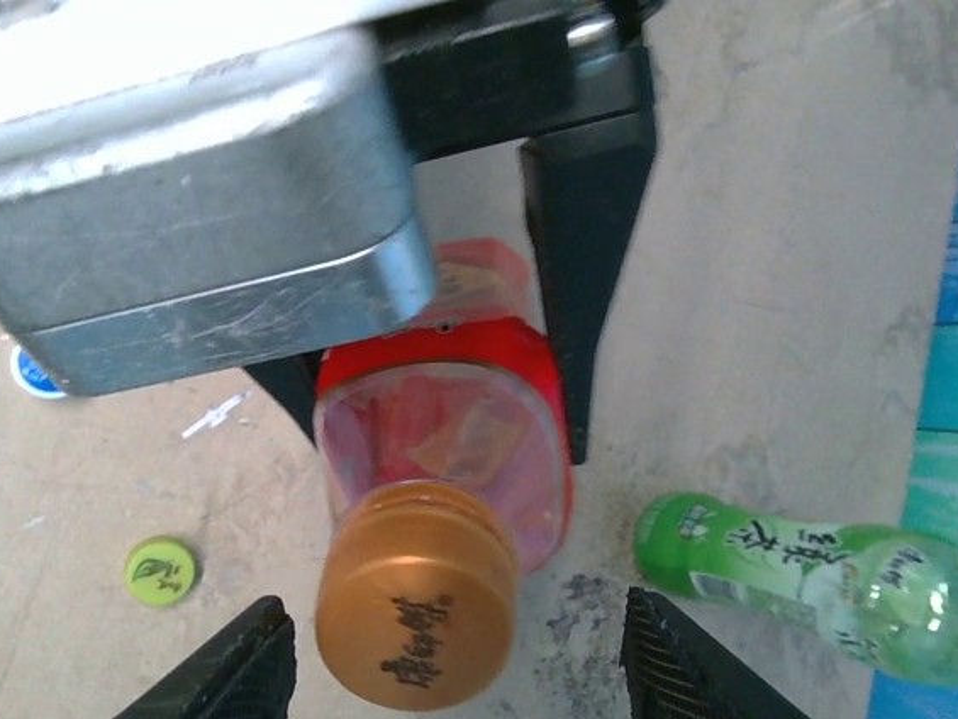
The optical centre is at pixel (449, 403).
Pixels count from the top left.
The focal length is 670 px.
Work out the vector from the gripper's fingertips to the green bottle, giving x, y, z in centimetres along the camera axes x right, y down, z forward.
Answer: (19.1, 5.0, 18.5)
